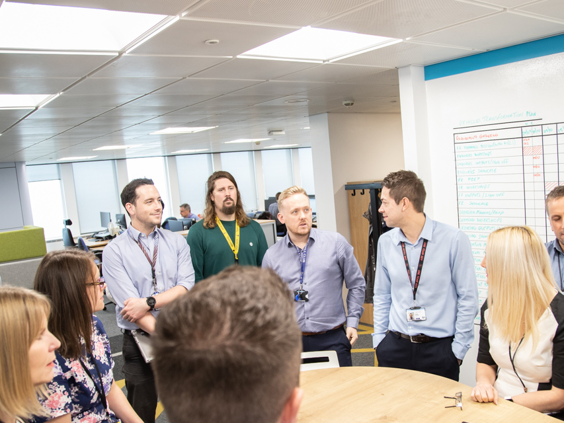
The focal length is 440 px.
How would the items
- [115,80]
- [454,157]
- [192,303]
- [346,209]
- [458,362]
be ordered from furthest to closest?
[346,209] → [454,157] → [115,80] → [458,362] → [192,303]

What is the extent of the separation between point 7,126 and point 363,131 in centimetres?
429

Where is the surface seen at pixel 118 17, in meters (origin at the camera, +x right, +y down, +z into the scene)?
(-0.75, -0.89, 2.01)

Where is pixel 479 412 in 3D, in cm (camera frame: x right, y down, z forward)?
(72, 74, 165)

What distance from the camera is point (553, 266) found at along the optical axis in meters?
2.61

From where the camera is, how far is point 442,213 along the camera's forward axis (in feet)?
11.9

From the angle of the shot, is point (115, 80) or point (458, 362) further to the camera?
point (115, 80)

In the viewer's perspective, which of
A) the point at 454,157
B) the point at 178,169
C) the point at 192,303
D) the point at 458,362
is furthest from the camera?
the point at 178,169

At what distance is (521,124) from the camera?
10.1 ft

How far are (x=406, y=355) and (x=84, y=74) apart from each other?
2.49m

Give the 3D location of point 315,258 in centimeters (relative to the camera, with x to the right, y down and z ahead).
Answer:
(19, 28, 262)

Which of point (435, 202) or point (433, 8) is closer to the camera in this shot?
point (433, 8)

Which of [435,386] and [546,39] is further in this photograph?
[546,39]

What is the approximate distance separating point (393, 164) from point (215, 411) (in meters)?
6.22

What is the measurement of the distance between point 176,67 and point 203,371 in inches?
99.0

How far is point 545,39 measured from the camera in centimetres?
294

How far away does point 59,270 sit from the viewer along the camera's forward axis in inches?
70.1

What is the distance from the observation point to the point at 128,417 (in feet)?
6.28

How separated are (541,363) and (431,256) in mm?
752

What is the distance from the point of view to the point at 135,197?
8.79ft

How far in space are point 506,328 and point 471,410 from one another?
382 millimetres

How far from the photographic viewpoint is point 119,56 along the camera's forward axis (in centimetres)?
237

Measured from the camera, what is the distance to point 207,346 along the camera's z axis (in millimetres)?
565
